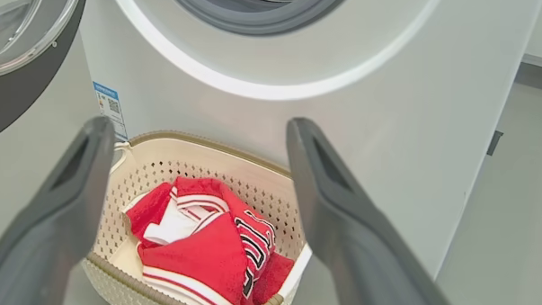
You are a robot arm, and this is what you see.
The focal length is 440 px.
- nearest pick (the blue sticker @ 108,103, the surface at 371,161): The surface at 371,161
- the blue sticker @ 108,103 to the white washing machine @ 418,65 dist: 51.0 centimeters
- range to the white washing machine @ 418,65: 43.6 centimeters
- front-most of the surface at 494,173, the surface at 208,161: The surface at 208,161
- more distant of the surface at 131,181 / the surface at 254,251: The surface at 131,181
